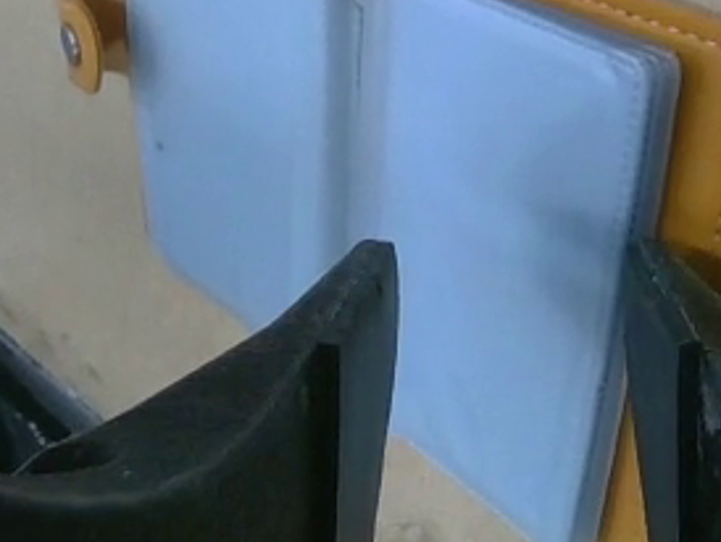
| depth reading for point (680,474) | 9.6 cm |
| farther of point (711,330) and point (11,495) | Point (711,330) |
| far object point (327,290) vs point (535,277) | Point (535,277) |
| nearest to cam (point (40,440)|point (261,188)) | Point (261,188) |
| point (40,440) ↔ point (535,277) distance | 28.8 cm |
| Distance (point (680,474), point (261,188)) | 13.8 cm |
